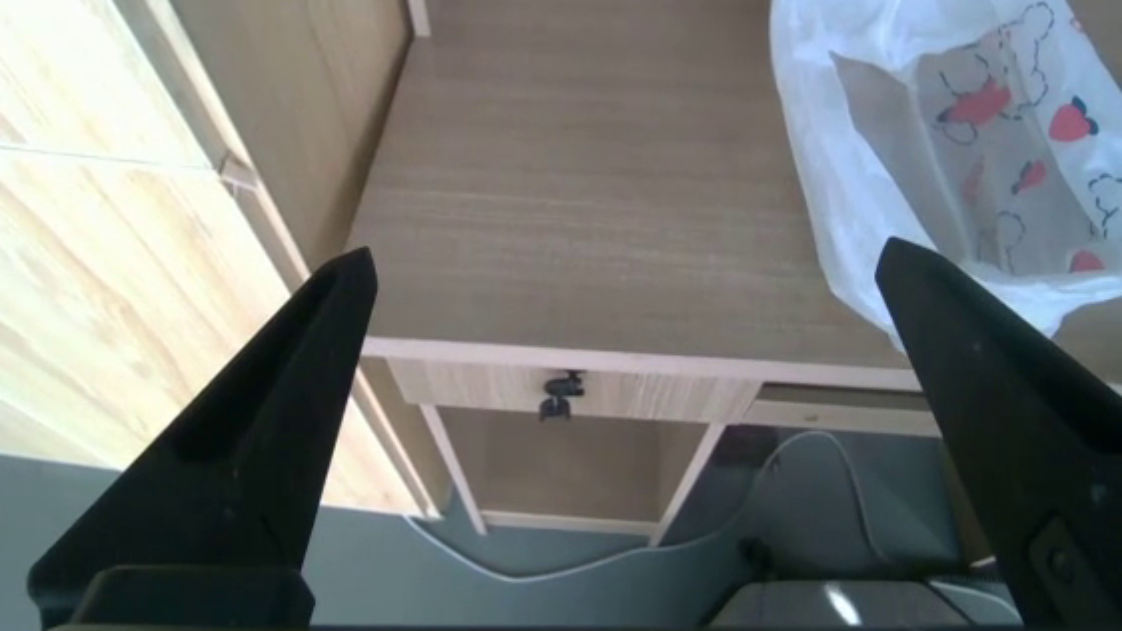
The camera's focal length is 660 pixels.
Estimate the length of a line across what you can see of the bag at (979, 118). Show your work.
Actual span ≈ 20.9 cm
Edges: (797, 164), (1115, 84)
Apparent span = √((1115 − 797)² + (164 − 84)²) = 328 px
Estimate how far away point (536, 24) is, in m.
0.615
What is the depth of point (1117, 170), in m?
0.393
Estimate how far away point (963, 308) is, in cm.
10.3
